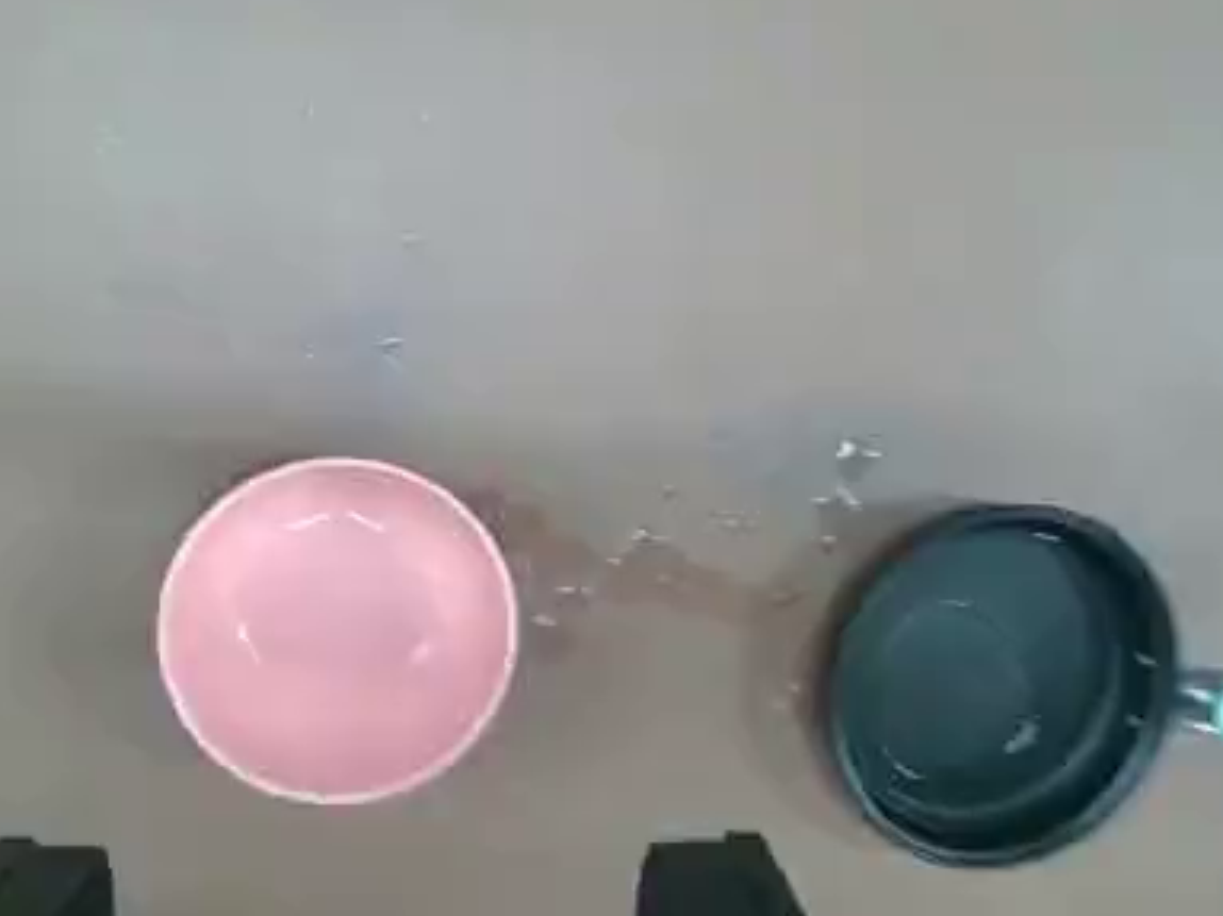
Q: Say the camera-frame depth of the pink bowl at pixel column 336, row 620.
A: around 505 mm
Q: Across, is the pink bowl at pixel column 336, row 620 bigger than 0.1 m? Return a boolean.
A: true
